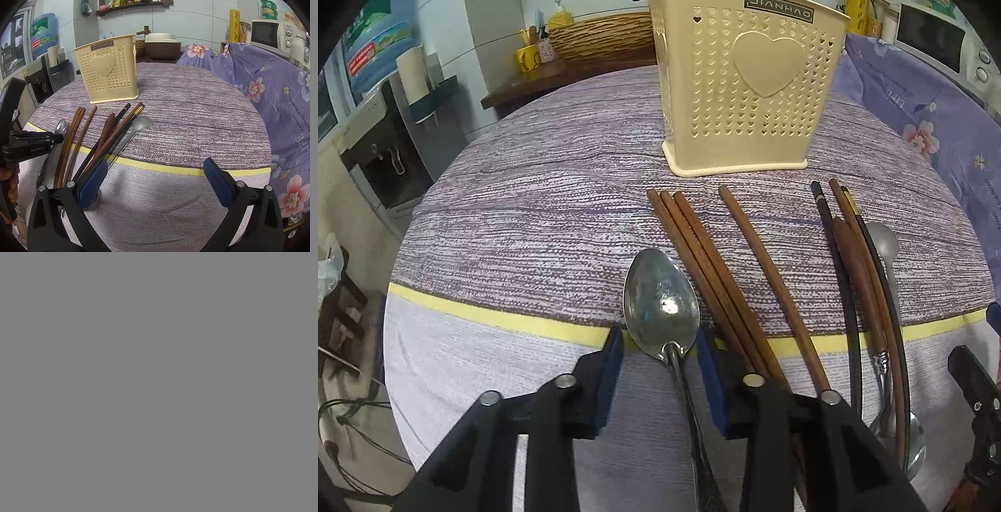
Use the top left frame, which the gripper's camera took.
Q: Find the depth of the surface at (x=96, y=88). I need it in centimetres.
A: Approximately 26.0 centimetres.
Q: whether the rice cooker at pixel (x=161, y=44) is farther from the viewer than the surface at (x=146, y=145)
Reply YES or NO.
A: YES
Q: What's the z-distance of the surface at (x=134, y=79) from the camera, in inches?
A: Around 10.2 inches.
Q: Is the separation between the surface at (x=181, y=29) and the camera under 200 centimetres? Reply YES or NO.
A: YES
